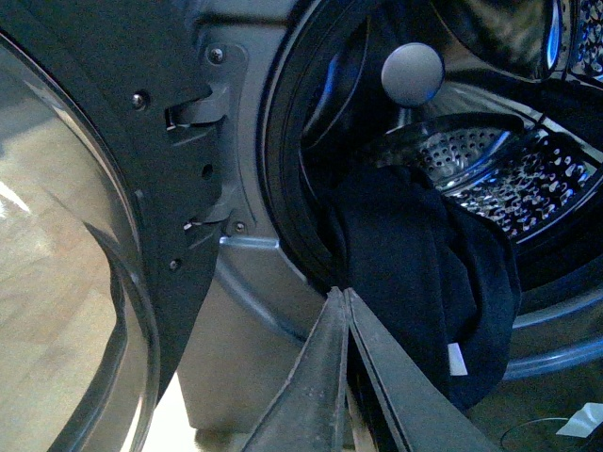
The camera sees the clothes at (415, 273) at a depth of 36.6 centimeters.
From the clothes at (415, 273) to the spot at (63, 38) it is 32.1 centimeters.
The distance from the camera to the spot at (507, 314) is 37.5 centimeters.
